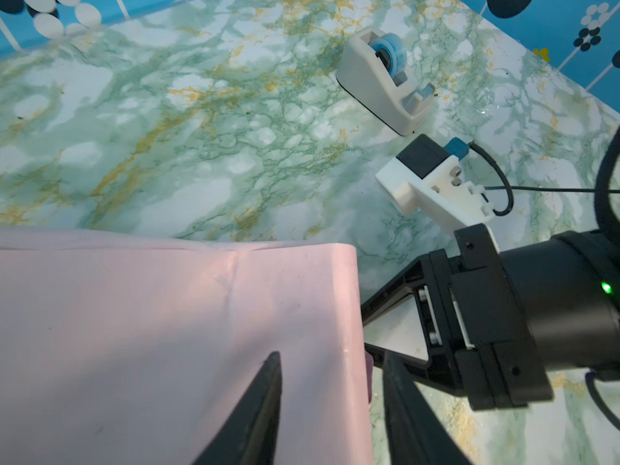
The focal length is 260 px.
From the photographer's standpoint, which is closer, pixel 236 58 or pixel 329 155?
pixel 329 155

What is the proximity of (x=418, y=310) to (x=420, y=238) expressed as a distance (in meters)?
0.120

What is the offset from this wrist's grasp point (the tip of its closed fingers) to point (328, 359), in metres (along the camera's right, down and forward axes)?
(0.002, 0.011, 0.030)

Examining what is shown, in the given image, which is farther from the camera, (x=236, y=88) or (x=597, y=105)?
(x=597, y=105)

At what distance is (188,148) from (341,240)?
17.1cm

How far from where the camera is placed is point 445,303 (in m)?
0.128

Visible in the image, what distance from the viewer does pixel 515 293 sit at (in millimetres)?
113

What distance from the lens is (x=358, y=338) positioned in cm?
12.8

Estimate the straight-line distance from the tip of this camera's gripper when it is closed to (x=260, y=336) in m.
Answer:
0.050

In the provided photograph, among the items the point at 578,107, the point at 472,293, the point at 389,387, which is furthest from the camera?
the point at 578,107

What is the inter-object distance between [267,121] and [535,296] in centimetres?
26.6

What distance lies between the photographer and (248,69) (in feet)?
1.006

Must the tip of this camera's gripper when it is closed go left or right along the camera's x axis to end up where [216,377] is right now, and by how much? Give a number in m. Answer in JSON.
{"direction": "left", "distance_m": 0.050}

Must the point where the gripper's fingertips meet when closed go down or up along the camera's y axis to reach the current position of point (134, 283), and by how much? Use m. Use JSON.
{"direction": "up", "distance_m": 0.022}

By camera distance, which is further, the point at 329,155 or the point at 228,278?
the point at 329,155

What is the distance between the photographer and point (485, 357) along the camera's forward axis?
98 mm

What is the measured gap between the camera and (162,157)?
0.255 metres

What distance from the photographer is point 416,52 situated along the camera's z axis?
350 millimetres

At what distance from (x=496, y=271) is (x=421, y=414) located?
66mm

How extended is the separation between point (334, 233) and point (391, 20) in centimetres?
34.7

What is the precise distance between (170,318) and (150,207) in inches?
5.40

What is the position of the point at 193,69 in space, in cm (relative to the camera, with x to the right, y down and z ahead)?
(-13.1, -17.4, 29.9)

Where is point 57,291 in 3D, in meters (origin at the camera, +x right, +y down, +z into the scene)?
(-0.116, 0.025, 0.132)

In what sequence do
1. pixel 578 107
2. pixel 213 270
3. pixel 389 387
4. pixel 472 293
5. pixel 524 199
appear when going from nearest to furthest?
pixel 389 387 < pixel 472 293 < pixel 213 270 < pixel 524 199 < pixel 578 107

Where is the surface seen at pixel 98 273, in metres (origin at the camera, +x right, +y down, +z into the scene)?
(-0.103, 0.018, 0.138)

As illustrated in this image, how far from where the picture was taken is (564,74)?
0.371m

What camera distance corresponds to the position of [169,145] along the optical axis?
0.853 ft
